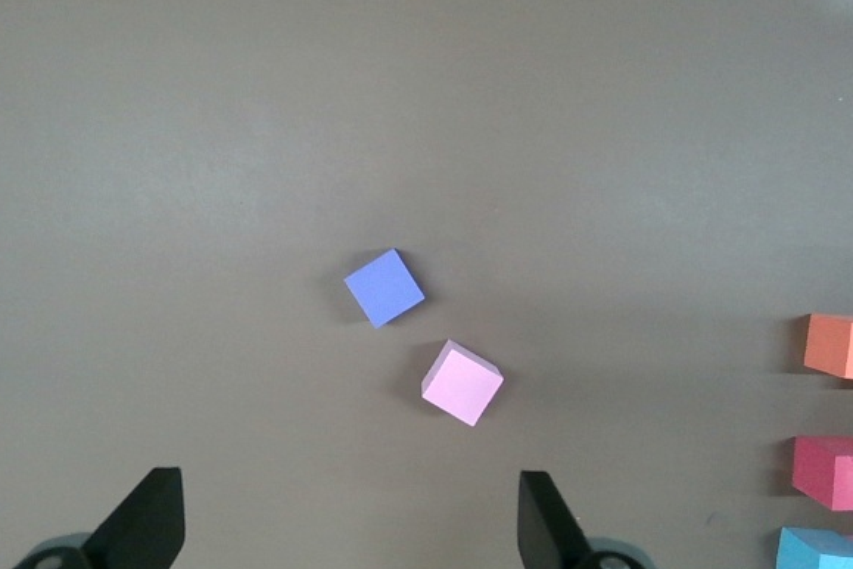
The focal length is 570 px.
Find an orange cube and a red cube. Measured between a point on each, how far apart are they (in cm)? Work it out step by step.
Orange cube: pixel (831, 345), depth ≈ 60.8 cm
Red cube: pixel (824, 469), depth ≈ 60.7 cm
Gap in the image plane ≈ 13.3 cm
Depth gap = 60.8 − 60.7 = 0.1 cm
Distance = √(gap in the image plane² + depth gap²) = √(13.3² + 0.1²) = 13.3 cm
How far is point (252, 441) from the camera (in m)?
0.659
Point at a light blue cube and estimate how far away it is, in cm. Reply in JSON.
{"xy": [816, 566], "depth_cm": 60.8}
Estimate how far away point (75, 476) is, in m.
0.663
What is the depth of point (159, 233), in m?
0.638
